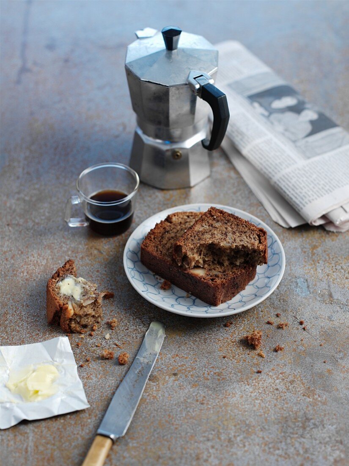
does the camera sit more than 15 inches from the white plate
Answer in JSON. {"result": true}
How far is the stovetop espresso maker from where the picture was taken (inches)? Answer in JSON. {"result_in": 31.1}
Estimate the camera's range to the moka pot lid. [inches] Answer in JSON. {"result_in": 30.9}
